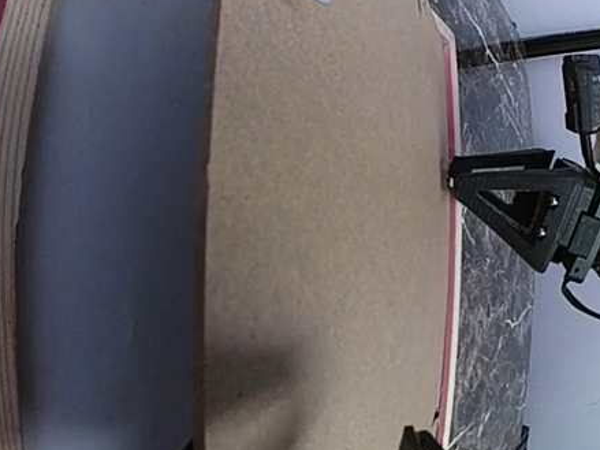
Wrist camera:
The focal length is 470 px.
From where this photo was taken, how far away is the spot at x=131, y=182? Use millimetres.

Close to 155 mm.

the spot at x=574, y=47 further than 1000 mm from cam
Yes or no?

no

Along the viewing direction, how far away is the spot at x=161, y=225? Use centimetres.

Estimated at 16 cm.

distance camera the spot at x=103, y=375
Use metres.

0.14 m, roughly.

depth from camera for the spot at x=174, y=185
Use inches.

Approximately 7 in.

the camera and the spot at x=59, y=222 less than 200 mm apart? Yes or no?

yes

